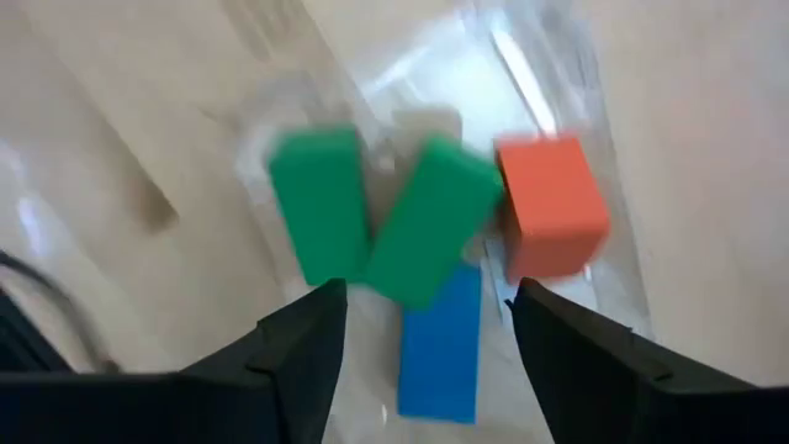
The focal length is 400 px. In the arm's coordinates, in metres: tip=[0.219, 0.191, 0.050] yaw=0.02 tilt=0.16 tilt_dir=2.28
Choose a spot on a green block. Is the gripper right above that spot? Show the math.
Green block: pixel (450, 196)
Spot straight below the gripper: (438, 256)
Offset right in the image ≈ 0.003 m
Offset up in the image ≈ 0.022 m
Image right, in the arm's axes = (cos(yaw), sin(yaw)) = (cos(0.02), sin(0.02)) = (1.000, 0.020)
Image up, in the arm's axes = (-sin(yaw), cos(yaw)) = (-0.020, 1.000)
Move = offset right × image right + offset up × image up = 0.003 × (1.000, 0.020) + 0.022 × (-0.020, 1.000) = (0.003, 0.022) m
New position = tip + move = (0.219, 0.191) + (0.003, 0.022) = (0.222, 0.213) m
Distance to move = √(0.003² + 0.022²) = 0.022 m
Lined up (within 0.02 m)? 0.022 ≥ 0.02, so no
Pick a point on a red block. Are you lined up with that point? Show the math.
Red block: pixel (557, 223)
Spot straight below the gripper: (438, 256)
Offset right in the image ≈ 0.037 m
Offset up in the image ≈ 0.014 m
Image right, in the arm's axes = (cos(yaw), sin(yaw)) = (cos(0.02), sin(0.02)) = (1.000, 0.020)
Image up, in the arm's axes = (-sin(yaw), cos(yaw)) = (-0.020, 1.000)
Move = offset right × image right + offset up × image up = 0.037 × (1.000, 0.020) + 0.014 × (-0.020, 1.000) = (0.037, 0.015) m
New position = tip + move = (0.219, 0.191) + (0.037, 0.015) = (0.256, 0.206) m
Distance to move = √(0.037² + 0.015²) = 0.040 m
Lined up (within 0.02 m)? 0.040 ≥ 0.02, so no
